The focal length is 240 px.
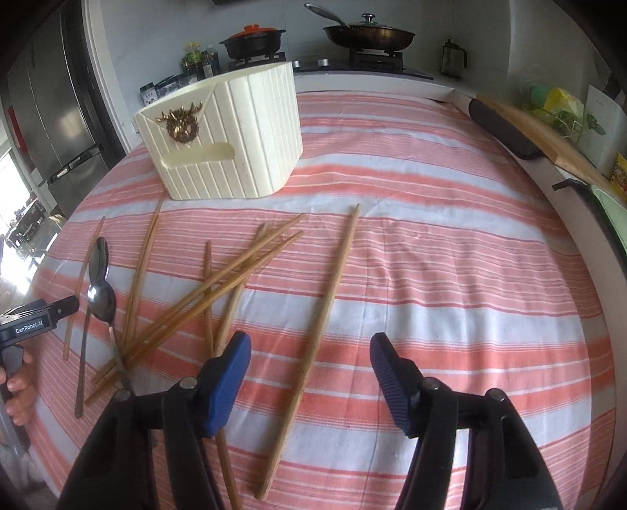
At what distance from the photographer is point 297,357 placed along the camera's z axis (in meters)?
0.141

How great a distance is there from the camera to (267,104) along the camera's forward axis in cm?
17.0

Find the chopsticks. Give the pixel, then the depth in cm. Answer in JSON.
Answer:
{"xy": [328, 299], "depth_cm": 16.2}

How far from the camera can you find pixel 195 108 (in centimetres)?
15.6

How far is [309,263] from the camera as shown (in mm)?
182

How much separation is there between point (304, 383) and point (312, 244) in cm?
10.6

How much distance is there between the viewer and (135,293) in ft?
0.582

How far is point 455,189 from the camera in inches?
8.68

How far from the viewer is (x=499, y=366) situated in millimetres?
115

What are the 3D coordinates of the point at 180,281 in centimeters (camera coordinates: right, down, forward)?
(-10.9, 0.8, 18.4)

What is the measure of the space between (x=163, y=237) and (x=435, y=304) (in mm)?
257

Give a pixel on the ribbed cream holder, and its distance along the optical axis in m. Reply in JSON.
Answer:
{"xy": [231, 145], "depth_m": 0.188}

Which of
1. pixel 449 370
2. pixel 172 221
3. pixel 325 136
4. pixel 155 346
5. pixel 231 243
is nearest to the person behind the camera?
pixel 449 370

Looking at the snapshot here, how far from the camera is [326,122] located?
0.350 m

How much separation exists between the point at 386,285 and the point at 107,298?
249 mm

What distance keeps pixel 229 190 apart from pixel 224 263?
0.089 m

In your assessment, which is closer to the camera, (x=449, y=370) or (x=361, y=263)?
(x=449, y=370)

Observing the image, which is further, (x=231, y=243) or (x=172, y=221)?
(x=172, y=221)

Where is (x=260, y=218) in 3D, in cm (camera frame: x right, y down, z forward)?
(-4.5, -4.8, 21.6)
